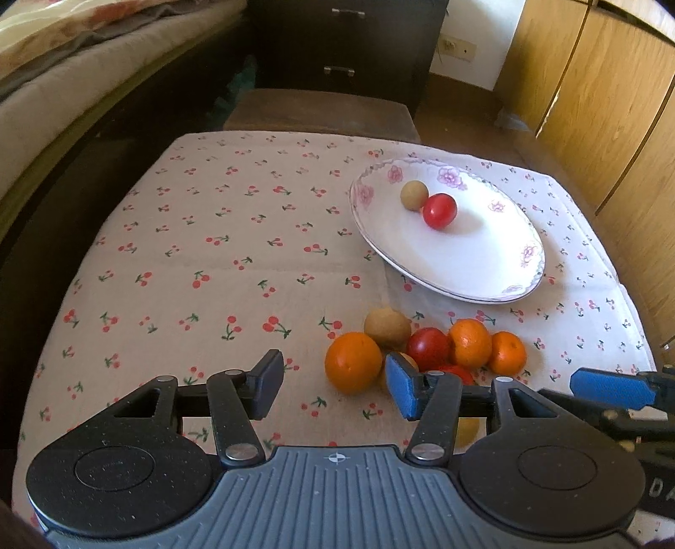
If the camera may only move in a straight line, which of the orange at pixel <352, 362> or the red tomato at pixel <439, 210> is the longer trip to bump?
the red tomato
To push the red tomato at pixel <439, 210> off the farther of the photo's left and right edges, which side of it do I poke, left or right?
right
Would the claim 'the orange at pixel <352, 362> sits to the left of the mandarin at pixel <509, 355> from the camera's view' be a mistake?
no
